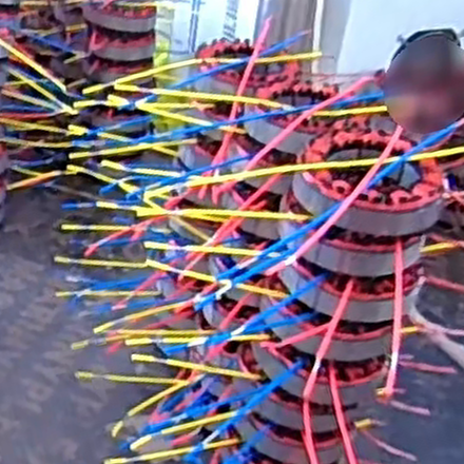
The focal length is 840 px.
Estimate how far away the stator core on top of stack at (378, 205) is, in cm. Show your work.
Edge pixels: (290, 186), (444, 186)
True span ≈ 9.3 cm
Span in the image = 444 - 290 = 154 px
Distance from the camera = focal length × true span / span in the image = 840 × 9.3 / 154 = 50.7 cm
